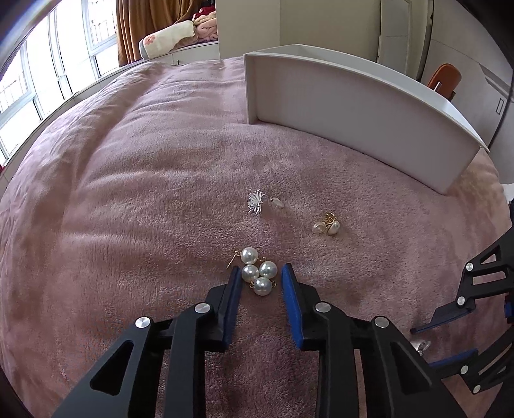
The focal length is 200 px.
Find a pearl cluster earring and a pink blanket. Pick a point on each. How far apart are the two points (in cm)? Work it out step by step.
Pearl cluster earring: at (259, 277), depth: about 12.0 cm
Pink blanket: at (124, 216), depth: about 13.3 cm
Offset in the image plane: about 11.6 cm
Depth offset = 13.3 - 12.0 = 1.3 cm
Straight-line distance = sqrt(offset in the image plane^2 + depth offset^2) = sqrt(11.6^2 + 1.3^2) = 11.7 cm
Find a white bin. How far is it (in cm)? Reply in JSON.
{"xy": [354, 102], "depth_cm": 15.9}
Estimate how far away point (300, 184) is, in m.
0.167
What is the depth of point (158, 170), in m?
0.163
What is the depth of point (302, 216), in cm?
15.1
